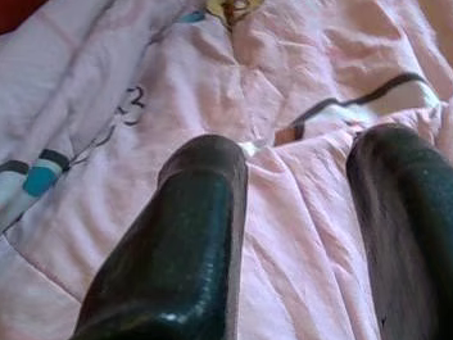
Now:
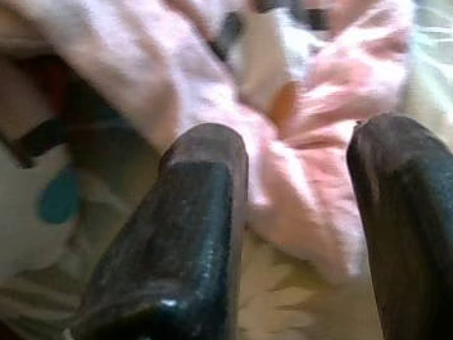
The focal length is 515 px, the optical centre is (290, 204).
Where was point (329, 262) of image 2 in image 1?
out of view
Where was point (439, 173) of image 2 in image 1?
on the gripper
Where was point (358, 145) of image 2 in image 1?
on the gripper
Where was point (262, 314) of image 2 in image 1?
out of view
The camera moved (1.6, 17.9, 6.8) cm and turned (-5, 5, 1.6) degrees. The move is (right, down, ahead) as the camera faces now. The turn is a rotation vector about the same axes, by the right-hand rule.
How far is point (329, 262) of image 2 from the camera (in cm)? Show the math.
In image 1: out of view, so can't triangulate
Depth ≈ 21.5 cm
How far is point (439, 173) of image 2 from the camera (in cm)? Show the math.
In image 1: it moves with the camera, so can't triangulate
Depth ≈ 7.0 cm
